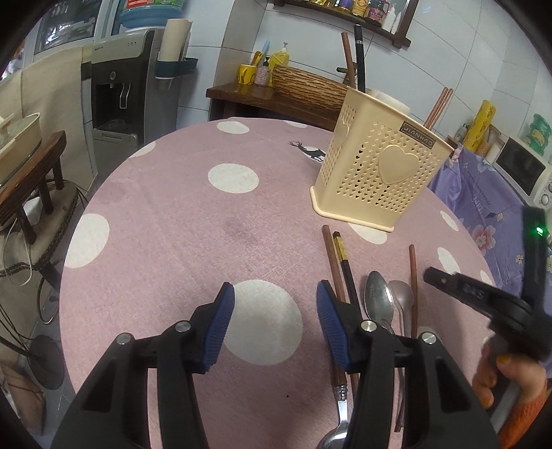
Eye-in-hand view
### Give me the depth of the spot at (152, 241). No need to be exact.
About 7 in from the camera.

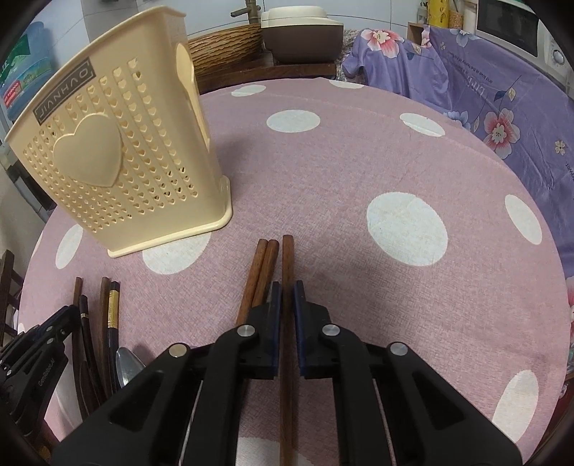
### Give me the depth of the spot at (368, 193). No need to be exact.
About 7 in from the camera.

